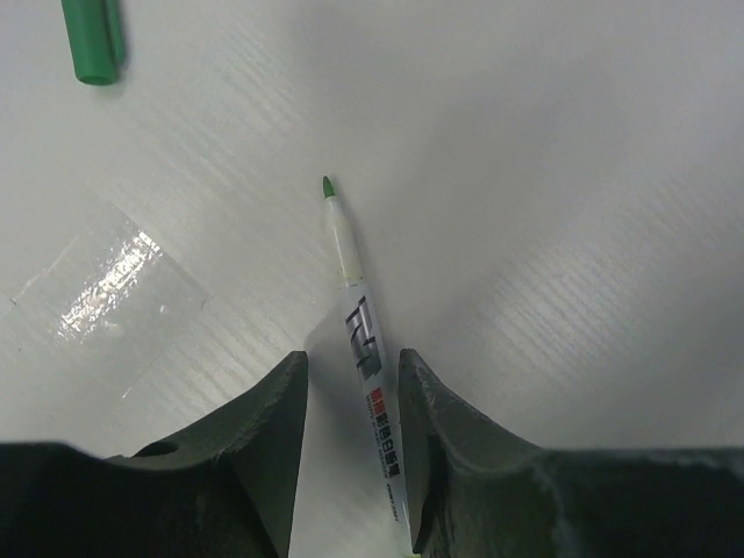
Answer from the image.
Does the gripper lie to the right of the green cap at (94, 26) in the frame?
Yes
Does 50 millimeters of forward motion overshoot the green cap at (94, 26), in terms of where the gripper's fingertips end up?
No
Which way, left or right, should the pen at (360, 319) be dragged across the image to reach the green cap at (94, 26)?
Left
